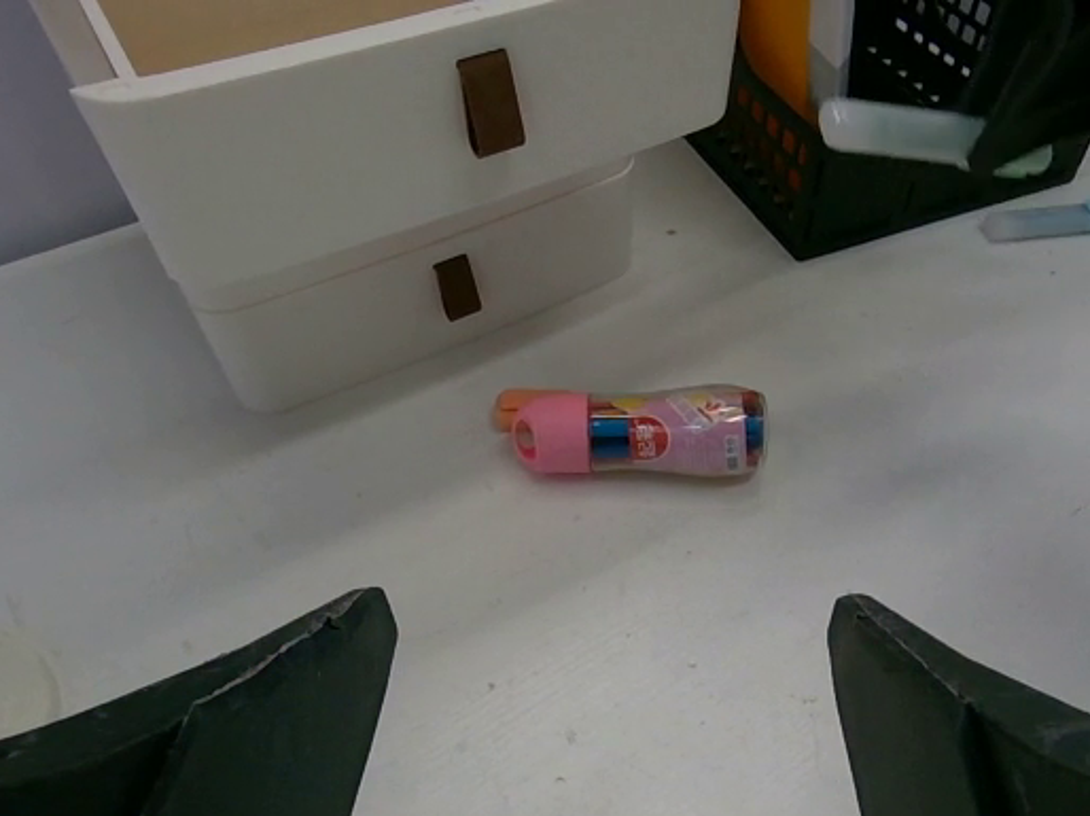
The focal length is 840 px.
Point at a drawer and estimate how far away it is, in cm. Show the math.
Location: (293, 348)
Endpoints: (221, 364), (631, 227)
Span in the image = √((631 − 221)² + (364 − 227)²) = 432 px
True span ≈ 25.7 cm
Depth = focal length × true span / span in the image = 840 × 25.7 / 432 = 50.0 cm
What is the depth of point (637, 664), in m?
0.398
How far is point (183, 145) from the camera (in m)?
0.280
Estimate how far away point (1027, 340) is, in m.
0.535
